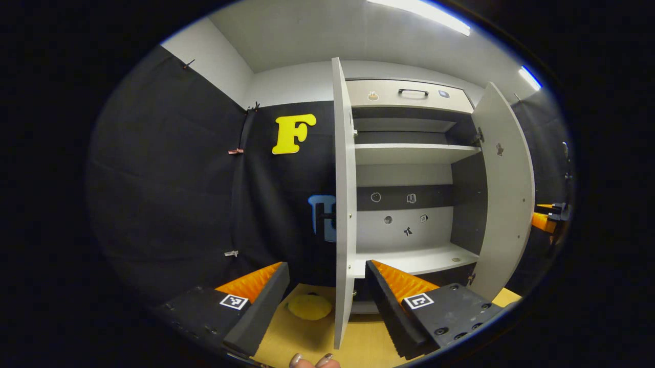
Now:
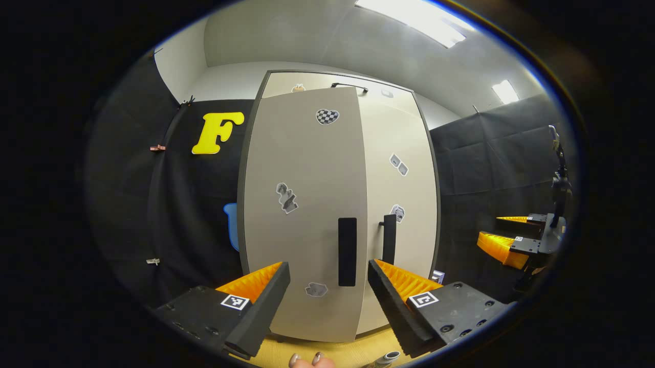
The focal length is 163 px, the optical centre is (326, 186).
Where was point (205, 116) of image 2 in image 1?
[278, 120]
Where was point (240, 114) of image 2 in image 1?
[312, 116]
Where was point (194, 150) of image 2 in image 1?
[274, 151]
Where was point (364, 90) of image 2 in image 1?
[425, 93]
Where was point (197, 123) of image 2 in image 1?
[271, 127]
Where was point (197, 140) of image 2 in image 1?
[275, 141]
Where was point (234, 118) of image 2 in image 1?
[306, 120]
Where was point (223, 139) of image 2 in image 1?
[300, 139]
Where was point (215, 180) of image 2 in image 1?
[299, 176]
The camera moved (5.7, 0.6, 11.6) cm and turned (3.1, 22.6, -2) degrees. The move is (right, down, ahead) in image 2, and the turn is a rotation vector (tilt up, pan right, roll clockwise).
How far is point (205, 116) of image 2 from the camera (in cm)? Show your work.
Match in image 1: (278, 120)
Lens distortion: too large to triangulate
Estimated depth: about 72.3 cm
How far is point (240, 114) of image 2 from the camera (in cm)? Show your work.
Match in image 1: (312, 116)
Lens distortion: too large to triangulate
Estimated depth: about 81.7 cm
